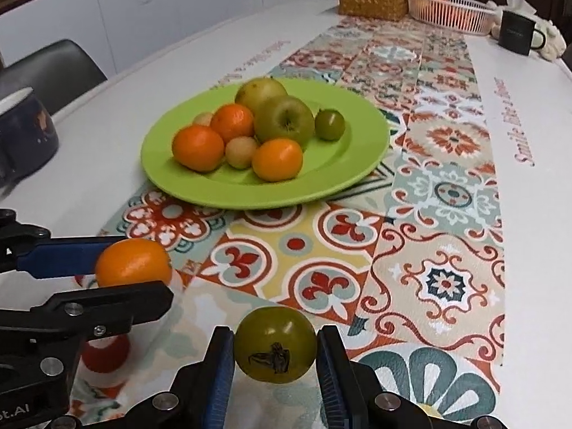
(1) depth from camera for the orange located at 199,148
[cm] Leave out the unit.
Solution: 25.2
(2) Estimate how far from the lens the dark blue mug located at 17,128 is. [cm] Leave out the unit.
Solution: 28.5
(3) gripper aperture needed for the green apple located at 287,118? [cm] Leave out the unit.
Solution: 4.7
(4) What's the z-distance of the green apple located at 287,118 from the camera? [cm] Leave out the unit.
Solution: 25.8
